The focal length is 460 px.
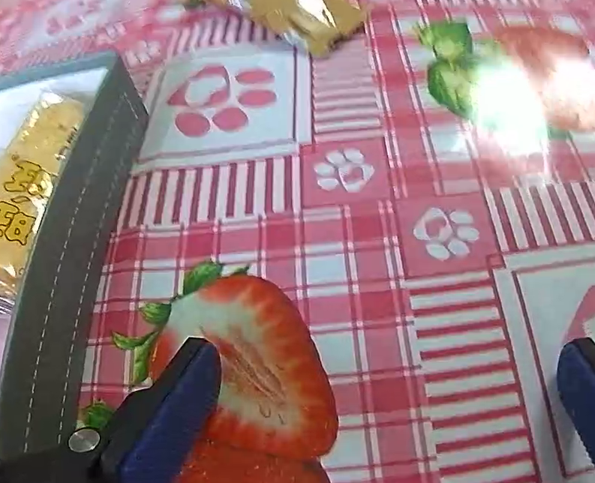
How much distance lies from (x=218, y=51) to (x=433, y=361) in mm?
165

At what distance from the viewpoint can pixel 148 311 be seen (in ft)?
0.45

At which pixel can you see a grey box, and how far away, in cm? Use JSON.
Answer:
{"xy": [75, 232], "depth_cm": 13.1}

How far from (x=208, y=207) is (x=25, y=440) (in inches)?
3.71

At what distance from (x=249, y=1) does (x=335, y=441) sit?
189 mm

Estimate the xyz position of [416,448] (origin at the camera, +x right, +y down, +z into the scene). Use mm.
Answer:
(28, 52, 104)

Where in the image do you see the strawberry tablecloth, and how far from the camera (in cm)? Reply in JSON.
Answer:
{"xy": [398, 196], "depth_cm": 14.4}

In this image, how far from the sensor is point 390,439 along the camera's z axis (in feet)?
0.35

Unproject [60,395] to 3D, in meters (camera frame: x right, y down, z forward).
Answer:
(-0.069, 0.043, 0.113)

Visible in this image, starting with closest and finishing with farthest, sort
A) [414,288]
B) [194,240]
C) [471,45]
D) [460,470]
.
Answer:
[460,470]
[414,288]
[194,240]
[471,45]

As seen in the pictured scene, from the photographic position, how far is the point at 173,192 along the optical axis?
0.16 m

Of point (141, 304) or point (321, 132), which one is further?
point (321, 132)

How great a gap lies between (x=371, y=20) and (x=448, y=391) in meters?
0.17

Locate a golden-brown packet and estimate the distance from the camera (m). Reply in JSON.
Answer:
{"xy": [278, 1], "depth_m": 0.192}

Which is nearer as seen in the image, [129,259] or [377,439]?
[377,439]

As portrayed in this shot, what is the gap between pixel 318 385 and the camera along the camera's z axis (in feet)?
0.38

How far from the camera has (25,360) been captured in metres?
0.10

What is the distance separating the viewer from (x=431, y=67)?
0.17m

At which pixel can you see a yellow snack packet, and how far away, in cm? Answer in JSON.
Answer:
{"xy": [22, 196], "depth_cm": 13.2}

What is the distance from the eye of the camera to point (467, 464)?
0.10 meters

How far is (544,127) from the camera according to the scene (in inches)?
5.88
